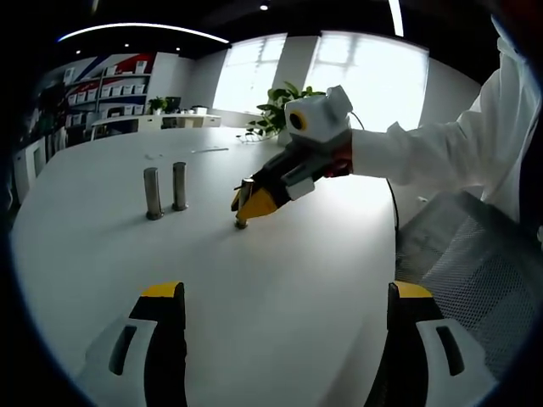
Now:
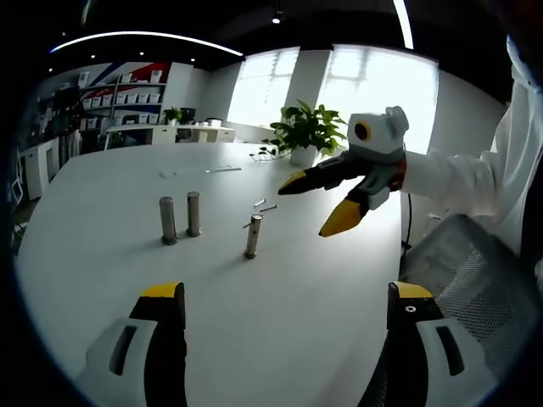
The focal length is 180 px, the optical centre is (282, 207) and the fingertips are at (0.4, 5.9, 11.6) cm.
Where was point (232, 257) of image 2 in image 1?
[222, 228]
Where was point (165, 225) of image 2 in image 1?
[149, 199]
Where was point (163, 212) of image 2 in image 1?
[147, 186]
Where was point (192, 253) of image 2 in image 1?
[178, 227]
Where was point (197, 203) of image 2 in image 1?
[183, 174]
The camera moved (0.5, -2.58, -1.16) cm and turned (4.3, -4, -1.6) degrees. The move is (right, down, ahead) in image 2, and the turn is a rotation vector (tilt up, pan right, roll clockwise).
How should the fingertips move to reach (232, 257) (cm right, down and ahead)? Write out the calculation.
Same point in image 1: (222, 228)
Lens distortion: too large to triangulate
Estimated depth ≈ 23.3 cm
Right of the camera ≈ -6.8 cm
Down from the camera ≈ 6.8 cm
From the fingertips = (right, down, depth) - fingertips = (-6.8, 6.8, 23.3) - (0.4, 5.9, 11.6) = (-7.2, 0.9, 11.7) cm
Between the fingers? no
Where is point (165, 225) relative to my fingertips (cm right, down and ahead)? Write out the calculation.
Same point in image 1: (149, 199)
Lens distortion: too large to triangulate
Estimated depth ≈ 20.4 cm
Right of the camera ≈ -15.8 cm
Down from the camera ≈ 2.4 cm
From the fingertips = (right, down, depth) - fingertips = (-15.8, 2.4, 20.4) - (0.4, 5.9, 11.6) = (-16.2, -3.5, 8.8) cm
Between the fingers? no
